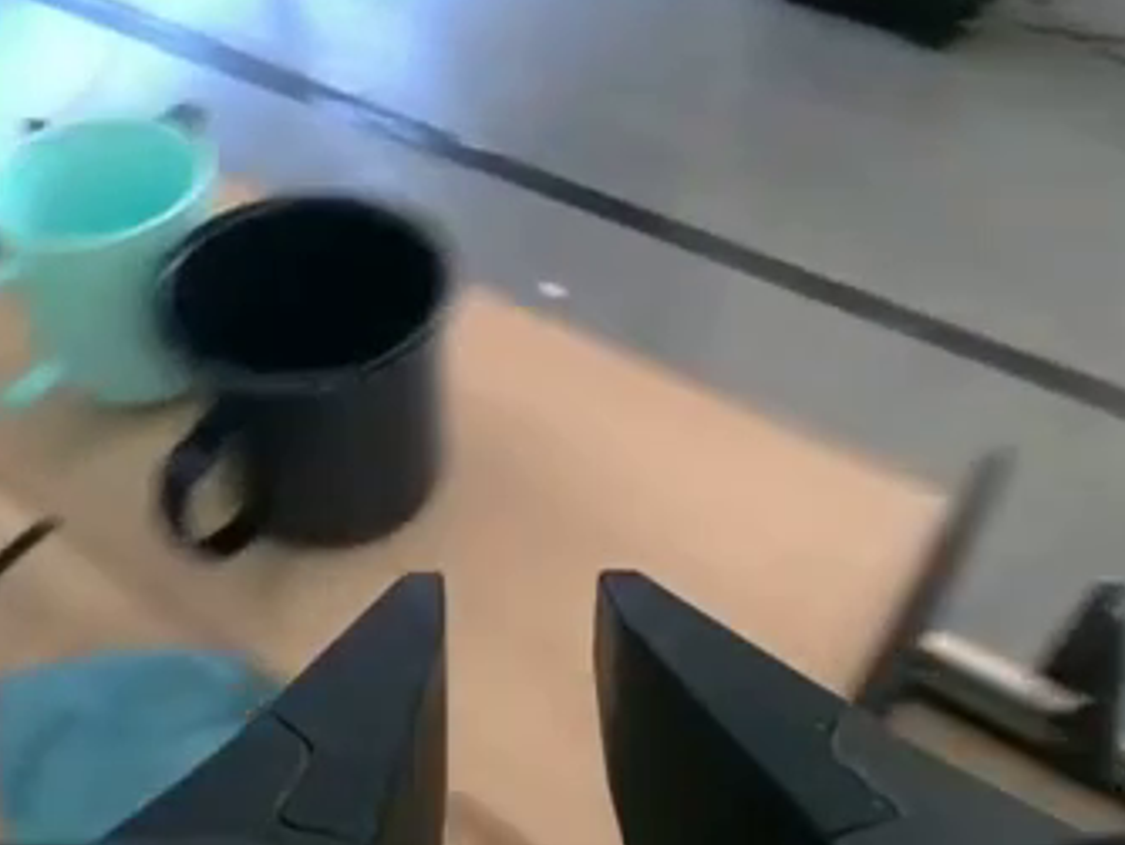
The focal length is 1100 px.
**If a tool must reach the small teal mug at 89,203 from the side facing the black mug at 308,277, is that left or right, from the camera's view?**
right

**Reading the image from left to right, which do you come to first, the black mug at 308,277 or the small teal mug at 89,203?**
the small teal mug

**Which edge of the photo, left or right, is the blue-teal cloth at 112,718 nearer to?**
left

